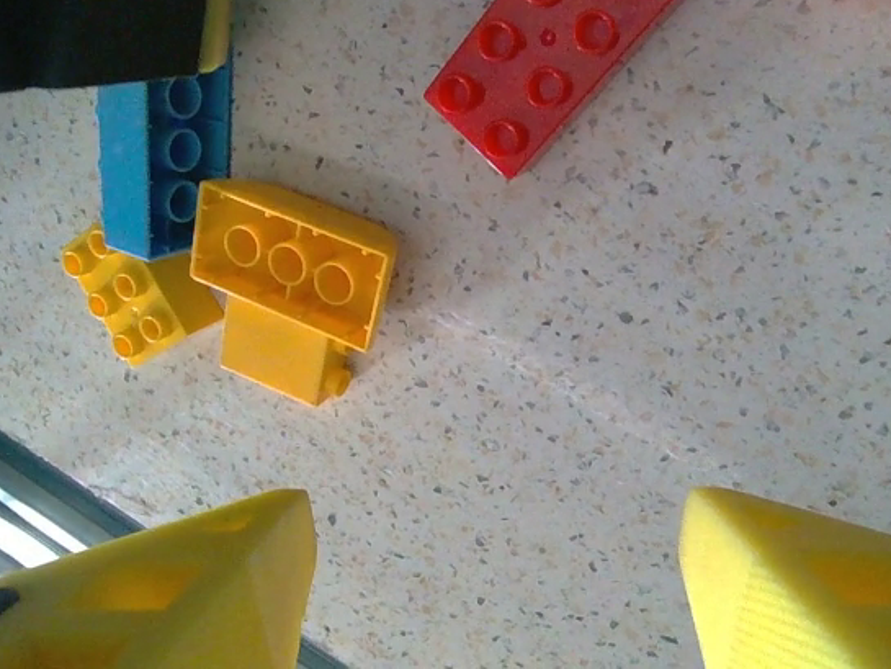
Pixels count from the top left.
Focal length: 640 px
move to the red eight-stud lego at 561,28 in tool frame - 0.6 in right, 2.3 in up, 3.5 in forward.
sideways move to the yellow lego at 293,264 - 2.3 in left.
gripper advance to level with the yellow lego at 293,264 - 4.1 in.
